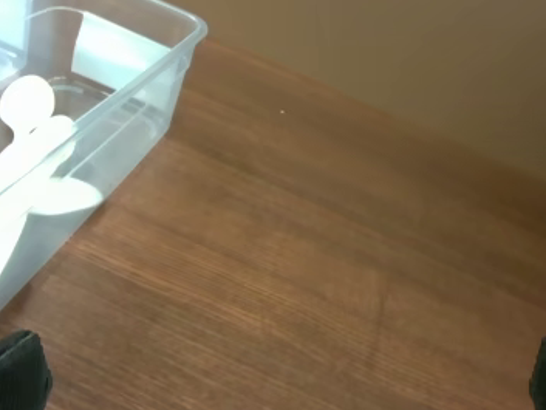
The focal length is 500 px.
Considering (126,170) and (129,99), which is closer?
(129,99)

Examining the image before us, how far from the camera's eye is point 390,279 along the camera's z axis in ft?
1.269

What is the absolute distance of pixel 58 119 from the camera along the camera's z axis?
1.214 feet

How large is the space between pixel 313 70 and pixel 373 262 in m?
0.295

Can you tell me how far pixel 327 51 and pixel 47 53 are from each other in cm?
30.7

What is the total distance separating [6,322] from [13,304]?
0.039 ft

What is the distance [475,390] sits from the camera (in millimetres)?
331

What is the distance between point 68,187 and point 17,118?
0.111m

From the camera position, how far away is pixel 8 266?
272 millimetres

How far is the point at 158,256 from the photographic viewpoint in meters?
0.331

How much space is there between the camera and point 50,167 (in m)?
0.239

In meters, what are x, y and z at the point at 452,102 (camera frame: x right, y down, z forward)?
(0.214, -0.122, 0.584)

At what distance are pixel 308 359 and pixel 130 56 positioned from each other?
0.282 m

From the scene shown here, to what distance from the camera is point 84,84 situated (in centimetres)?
43.9

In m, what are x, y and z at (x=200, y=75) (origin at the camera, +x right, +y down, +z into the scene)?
(-0.078, -0.140, 0.534)

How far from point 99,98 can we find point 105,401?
274 millimetres

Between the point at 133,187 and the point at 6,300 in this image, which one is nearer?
the point at 6,300

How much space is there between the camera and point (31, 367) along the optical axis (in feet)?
0.306

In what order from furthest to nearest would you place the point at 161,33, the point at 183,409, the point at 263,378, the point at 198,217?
the point at 161,33 → the point at 198,217 → the point at 263,378 → the point at 183,409

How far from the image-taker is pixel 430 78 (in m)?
0.574

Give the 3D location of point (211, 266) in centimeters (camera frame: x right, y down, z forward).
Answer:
(-4.1, 4.1, 33.8)

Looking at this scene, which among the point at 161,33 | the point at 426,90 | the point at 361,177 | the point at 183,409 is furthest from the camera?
the point at 426,90

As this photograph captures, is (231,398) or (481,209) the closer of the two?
(231,398)
